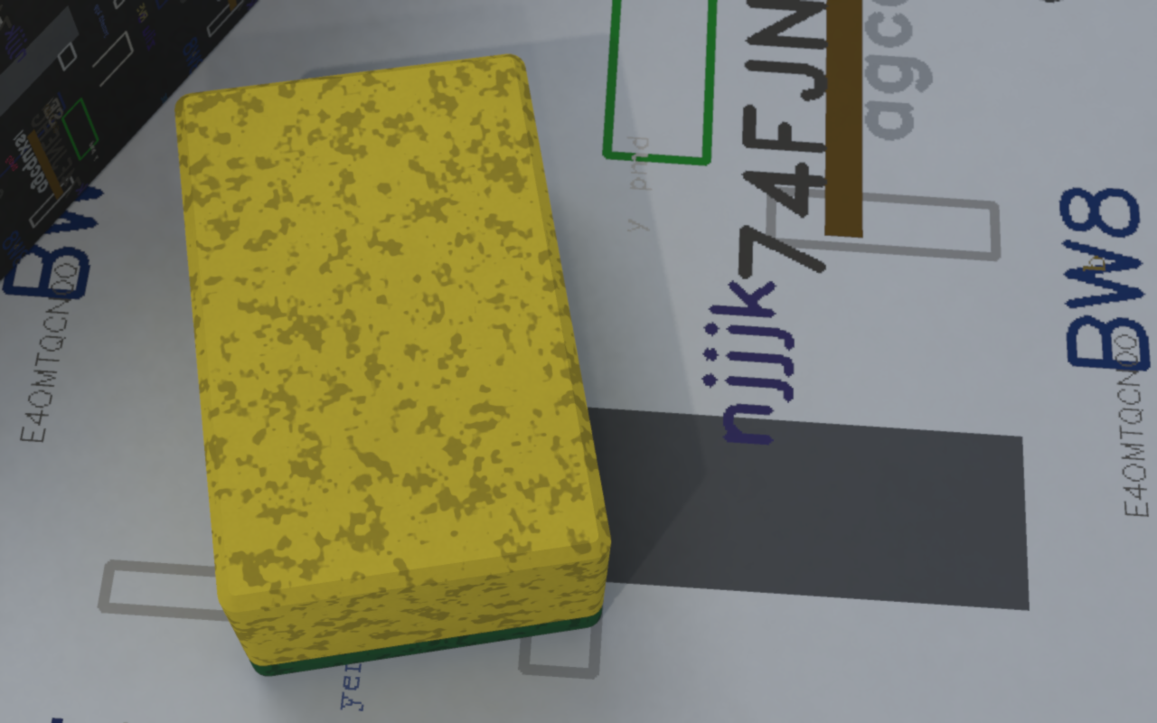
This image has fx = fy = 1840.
Query: what is distance of the point at (70, 162) to the camera
Give it in centimetres. Digits only.
Result: 34
Query: Between the point at (548, 412) and the sponge at (387, 367), what's the distance in centimetres? Digits only.
Result: 3
Query: Where along the depth axis is the point at (155, 55), counting from the camera in centimetres? Digits only.
Result: 35
Query: From where this photo was taken, how far away is the point at (352, 544) in centimetres? Digits only.
Result: 28
Query: Is the point at (548, 412) more in the foreground than the point at (1001, 424)?
Result: yes
Query: So is the sponge at (387, 367) further from the camera than 10 cm, would you say?
Result: yes
